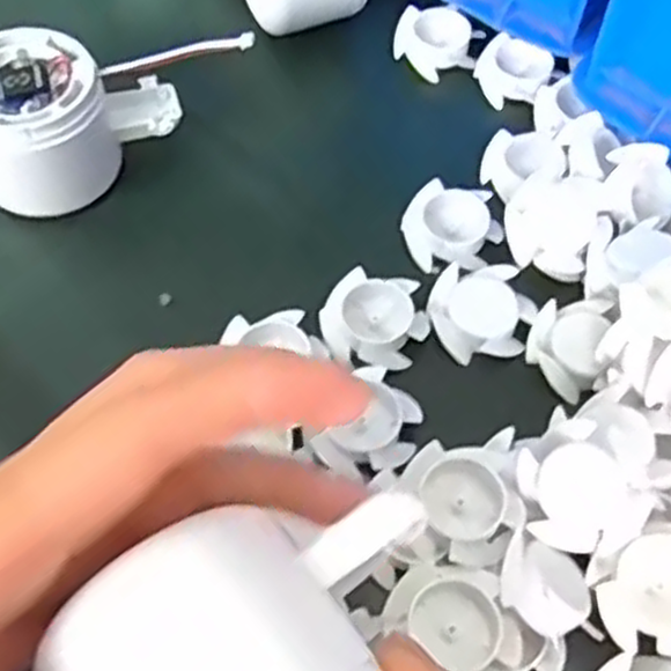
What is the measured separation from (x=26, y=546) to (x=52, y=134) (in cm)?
21.5

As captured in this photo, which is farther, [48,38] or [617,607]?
[48,38]

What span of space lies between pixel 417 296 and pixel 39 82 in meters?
0.166

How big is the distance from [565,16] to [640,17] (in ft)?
0.199

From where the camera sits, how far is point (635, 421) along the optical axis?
28.4 cm

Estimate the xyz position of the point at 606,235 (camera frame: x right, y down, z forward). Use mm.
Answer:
(106, -39, 334)

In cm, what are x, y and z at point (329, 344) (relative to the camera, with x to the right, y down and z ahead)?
(-0.2, 0.3, 32.8)

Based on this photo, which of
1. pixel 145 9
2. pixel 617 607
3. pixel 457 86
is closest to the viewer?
pixel 617 607

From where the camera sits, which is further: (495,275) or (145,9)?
(145,9)

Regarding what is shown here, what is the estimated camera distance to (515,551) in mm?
266

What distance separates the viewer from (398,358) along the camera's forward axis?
12.96 inches

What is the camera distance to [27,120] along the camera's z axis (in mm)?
324

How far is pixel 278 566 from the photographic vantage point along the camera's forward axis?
17.8 centimetres

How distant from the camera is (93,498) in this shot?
0.156 m

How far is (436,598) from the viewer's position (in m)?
0.271

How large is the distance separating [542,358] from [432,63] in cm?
16.1

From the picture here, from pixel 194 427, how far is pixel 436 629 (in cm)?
13.5

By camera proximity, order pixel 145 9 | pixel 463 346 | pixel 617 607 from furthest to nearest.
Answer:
pixel 145 9, pixel 463 346, pixel 617 607

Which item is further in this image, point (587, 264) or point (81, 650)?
point (587, 264)

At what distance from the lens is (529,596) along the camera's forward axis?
262 millimetres

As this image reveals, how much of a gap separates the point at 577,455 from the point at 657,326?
0.058 m

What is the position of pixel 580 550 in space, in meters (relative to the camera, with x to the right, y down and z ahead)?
(0.079, 0.069, 0.275)

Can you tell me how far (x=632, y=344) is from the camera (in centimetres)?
30.2
